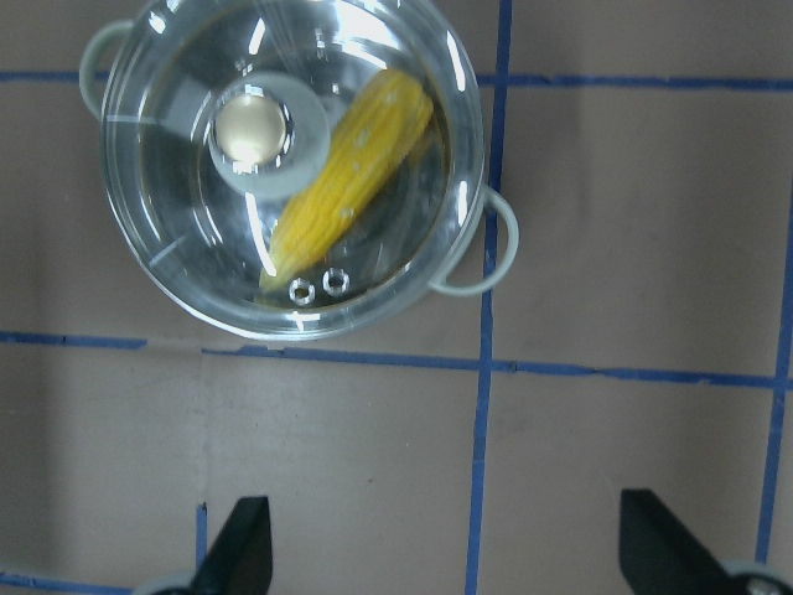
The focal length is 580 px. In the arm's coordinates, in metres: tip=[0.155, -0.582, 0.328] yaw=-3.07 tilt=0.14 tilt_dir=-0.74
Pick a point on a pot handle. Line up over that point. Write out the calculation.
Pot handle: at (117, 30)
Going straight down, the gripper lands at: (453, 362)
Offset right in the image ~ -0.213 m
Offset up in the image ~ 0.235 m
Image right, in the arm's axes = (cos(yaw), sin(yaw)) = (cos(-3.07), sin(-3.07)) = (-0.997, -0.072)
Image up, in the arm's axes = (-sin(yaw), cos(yaw)) = (0.072, -0.997)
Move = offset right * image right + offset up * image up = -0.213 * (-0.997, -0.072) + 0.235 * (0.072, -0.997) = (0.229, -0.219) m
New position = tip + move = (0.155, -0.582) + (0.229, -0.219) = (0.384, -0.801) m
Length of the move = sqrt(0.229**2 + (-0.219)**2) = 0.317 m
Lined up before moving (within 0.02 m)? 0.317 >= 0.02, so no
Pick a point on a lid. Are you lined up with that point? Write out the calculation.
Lid: at (293, 158)
Going straight down, the gripper lands at: (453, 362)
Offset right in the image ~ -0.080 m
Offset up in the image ~ 0.132 m
Image right, in the arm's axes = (cos(yaw), sin(yaw)) = (cos(-3.07), sin(-3.07)) = (-0.997, -0.072)
Image up, in the arm's axes = (-sin(yaw), cos(yaw)) = (0.072, -0.997)
Move = offset right * image right + offset up * image up = -0.080 * (-0.997, -0.072) + 0.132 * (0.072, -0.997) = (0.089, -0.126) m
New position = tip + move = (0.155, -0.582) + (0.089, -0.126) = (0.244, -0.708) m
Length of the move = sqrt(0.089**2 + (-0.126)**2) = 0.154 m
Lined up (within 0.02 m)? 0.154 >= 0.02, so no
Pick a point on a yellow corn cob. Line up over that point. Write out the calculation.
Yellow corn cob: at (387, 118)
Going straight down, the gripper lands at: (453, 362)
Offset right in the image ~ -0.039 m
Offset up in the image ~ 0.177 m
Image right, in the arm's axes = (cos(yaw), sin(yaw)) = (cos(-3.07), sin(-3.07)) = (-0.997, -0.072)
Image up, in the arm's axes = (-sin(yaw), cos(yaw)) = (0.072, -0.997)
Move = offset right * image right + offset up * image up = -0.039 * (-0.997, -0.072) + 0.177 * (0.072, -0.997) = (0.052, -0.174) m
New position = tip + move = (0.155, -0.582) + (0.052, -0.174) = (0.207, -0.756) m
Length of the move = sqrt(0.052**2 + (-0.174)**2) = 0.182 m
Lined up before moving (within 0.02 m)? 0.182 >= 0.02, so no
